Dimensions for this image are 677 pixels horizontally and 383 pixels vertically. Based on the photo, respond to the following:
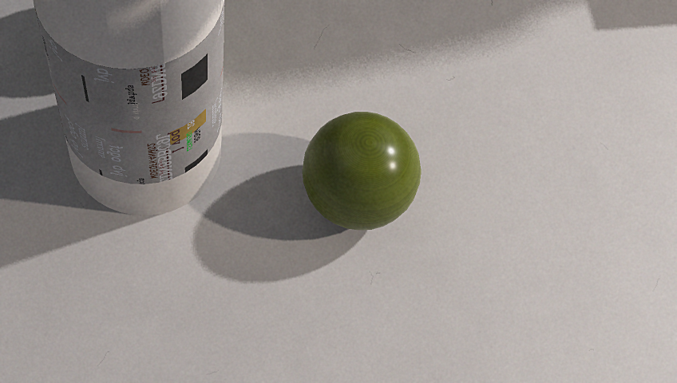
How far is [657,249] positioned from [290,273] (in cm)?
21.9

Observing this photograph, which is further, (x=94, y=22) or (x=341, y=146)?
(x=341, y=146)

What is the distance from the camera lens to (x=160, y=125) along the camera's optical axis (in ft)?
1.82

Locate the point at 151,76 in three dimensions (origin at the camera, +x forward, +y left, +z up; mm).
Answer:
(511, 85, 53)

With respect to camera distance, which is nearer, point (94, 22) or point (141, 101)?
point (94, 22)

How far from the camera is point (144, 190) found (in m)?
0.61

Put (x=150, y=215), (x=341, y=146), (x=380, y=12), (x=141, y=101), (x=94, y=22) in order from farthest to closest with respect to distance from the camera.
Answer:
(x=380, y=12), (x=150, y=215), (x=341, y=146), (x=141, y=101), (x=94, y=22)

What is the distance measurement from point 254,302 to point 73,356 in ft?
0.33

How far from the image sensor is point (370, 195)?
600 millimetres

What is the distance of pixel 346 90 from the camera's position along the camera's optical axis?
2.271ft

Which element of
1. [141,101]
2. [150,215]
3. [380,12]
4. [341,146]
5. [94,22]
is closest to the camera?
[94,22]

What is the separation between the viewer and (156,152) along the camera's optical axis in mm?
576

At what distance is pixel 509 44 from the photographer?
0.72m

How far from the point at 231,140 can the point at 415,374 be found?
17.7 cm

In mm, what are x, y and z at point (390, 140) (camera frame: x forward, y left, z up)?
(605, -28, 28)

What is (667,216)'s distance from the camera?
67.6 centimetres

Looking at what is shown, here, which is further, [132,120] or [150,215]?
[150,215]

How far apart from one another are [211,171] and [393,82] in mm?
133

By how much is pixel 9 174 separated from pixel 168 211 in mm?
93

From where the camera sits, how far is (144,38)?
48.4cm

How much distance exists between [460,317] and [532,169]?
10.9cm

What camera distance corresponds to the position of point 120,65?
19.68 inches

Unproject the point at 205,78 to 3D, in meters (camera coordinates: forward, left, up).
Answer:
(0.545, 0.065, 0.055)
